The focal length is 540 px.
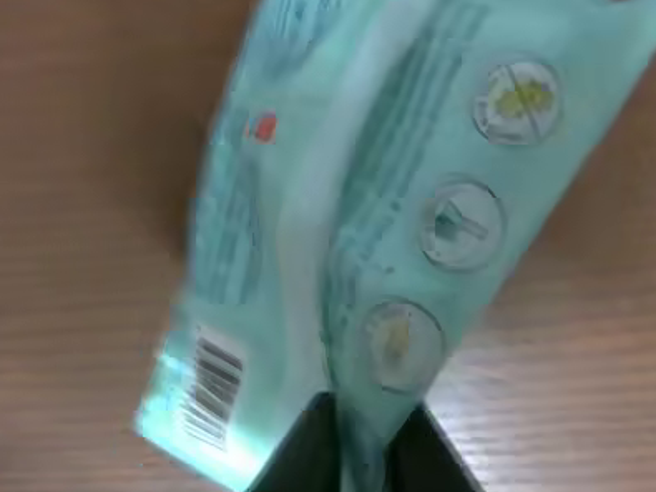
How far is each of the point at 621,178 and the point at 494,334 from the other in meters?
0.048

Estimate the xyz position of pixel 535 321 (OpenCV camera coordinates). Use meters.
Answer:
(0.051, 0.018, 0.130)

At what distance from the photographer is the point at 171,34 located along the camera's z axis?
126 mm

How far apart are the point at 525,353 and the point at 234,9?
10.7cm

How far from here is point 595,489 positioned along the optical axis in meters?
0.136

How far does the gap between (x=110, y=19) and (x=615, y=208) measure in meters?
0.126

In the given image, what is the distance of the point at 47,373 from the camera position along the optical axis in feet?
0.468

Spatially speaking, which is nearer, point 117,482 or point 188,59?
point 188,59

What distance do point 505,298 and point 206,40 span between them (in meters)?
0.093

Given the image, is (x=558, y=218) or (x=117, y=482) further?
(x=117, y=482)

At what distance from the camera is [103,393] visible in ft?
0.467

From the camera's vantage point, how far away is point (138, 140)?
0.130 metres

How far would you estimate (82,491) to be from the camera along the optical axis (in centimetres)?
14.8

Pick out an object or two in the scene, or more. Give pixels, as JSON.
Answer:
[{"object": "barcode", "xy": [215, 384]}, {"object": "mint-green soft packet", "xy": [389, 182]}]

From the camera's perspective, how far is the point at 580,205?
124mm

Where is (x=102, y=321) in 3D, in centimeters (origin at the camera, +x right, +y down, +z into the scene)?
(-5.6, 1.9, 13.9)

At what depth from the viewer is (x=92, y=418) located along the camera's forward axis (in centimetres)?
14.4
